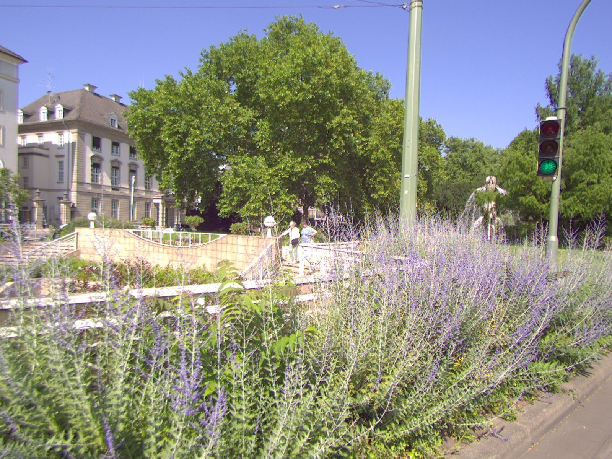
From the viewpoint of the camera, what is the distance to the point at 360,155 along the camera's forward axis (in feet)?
134

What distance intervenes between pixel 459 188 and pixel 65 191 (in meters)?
61.8

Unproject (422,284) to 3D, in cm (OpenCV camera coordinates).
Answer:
(91, 41, 299)

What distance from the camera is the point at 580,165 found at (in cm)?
3270

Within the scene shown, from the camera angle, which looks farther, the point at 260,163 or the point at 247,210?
the point at 260,163

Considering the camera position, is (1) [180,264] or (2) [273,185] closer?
(1) [180,264]

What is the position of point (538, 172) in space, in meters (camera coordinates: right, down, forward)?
(3.51, -0.83, 5.91)

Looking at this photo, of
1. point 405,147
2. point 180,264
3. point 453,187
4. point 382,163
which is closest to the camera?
point 405,147

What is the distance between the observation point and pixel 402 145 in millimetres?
9625

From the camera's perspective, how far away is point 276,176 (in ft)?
94.7

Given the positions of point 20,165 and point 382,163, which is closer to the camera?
point 382,163

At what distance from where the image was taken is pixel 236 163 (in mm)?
29694

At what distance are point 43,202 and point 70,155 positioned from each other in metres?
7.75

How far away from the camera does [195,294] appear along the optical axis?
1077 centimetres

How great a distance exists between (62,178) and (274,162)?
34.5 metres

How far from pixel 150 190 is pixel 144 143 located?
105ft

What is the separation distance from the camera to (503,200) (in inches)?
1431

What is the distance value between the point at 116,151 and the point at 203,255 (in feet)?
153

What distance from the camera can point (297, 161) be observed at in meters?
28.2

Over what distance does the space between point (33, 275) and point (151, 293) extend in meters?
6.74

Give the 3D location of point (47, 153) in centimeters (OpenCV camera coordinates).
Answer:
(-3556, -995, 5005)

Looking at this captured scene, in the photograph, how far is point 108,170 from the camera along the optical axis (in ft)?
175

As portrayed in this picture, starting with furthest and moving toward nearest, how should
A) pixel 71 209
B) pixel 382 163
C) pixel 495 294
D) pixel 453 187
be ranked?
pixel 453 187, pixel 71 209, pixel 382 163, pixel 495 294
